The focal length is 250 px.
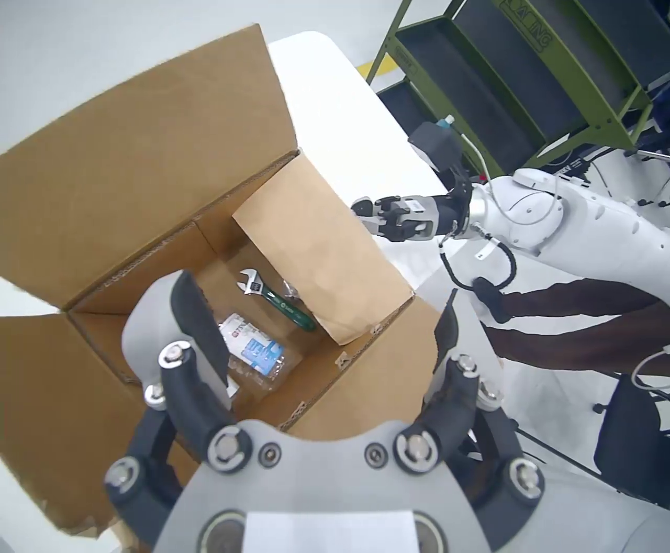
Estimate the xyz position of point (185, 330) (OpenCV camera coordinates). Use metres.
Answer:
(-0.048, 0.017, 0.084)

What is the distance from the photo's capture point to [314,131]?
0.499 meters

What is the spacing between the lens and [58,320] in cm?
20.4

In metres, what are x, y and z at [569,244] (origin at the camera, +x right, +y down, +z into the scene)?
(0.312, -0.044, 0.300)

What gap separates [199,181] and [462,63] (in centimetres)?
122.0

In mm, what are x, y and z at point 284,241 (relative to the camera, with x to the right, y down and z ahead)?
(-52, -50, 325)

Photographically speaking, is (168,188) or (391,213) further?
(391,213)

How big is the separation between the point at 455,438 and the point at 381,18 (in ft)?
7.142

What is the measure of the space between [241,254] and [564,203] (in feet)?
1.521

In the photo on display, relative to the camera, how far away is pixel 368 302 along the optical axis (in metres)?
0.318

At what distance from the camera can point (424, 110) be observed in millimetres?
1179

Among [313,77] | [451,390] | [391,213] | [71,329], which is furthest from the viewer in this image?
[313,77]

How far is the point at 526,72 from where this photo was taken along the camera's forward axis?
86.0cm

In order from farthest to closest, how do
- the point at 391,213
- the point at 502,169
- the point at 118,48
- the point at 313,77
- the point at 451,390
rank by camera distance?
1. the point at 118,48
2. the point at 502,169
3. the point at 313,77
4. the point at 391,213
5. the point at 451,390

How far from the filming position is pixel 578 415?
4.272 feet

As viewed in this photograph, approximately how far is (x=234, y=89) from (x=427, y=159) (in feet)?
0.682

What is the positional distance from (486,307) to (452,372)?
1.434m

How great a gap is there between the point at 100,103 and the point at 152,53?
1421 mm

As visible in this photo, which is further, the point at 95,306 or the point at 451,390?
the point at 95,306

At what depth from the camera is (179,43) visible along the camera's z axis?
108.2cm

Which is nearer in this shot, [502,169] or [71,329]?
[71,329]

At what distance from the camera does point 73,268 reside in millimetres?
202

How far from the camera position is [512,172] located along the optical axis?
87.5cm
